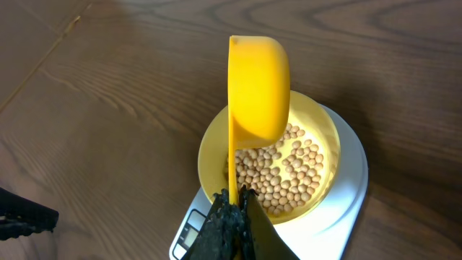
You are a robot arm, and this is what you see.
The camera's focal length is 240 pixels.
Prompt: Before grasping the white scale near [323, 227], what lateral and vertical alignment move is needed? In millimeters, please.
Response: right 78 millimetres; down 85 millimetres

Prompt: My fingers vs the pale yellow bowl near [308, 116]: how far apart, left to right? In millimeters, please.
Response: right 68 millimetres

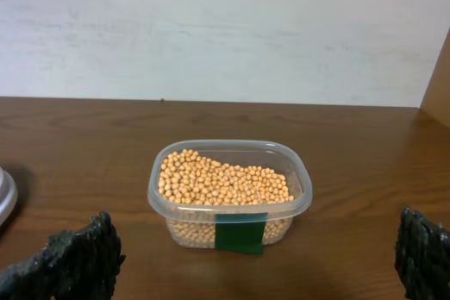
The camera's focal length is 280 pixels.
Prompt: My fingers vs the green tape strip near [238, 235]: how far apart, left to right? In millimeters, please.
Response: left 14 millimetres

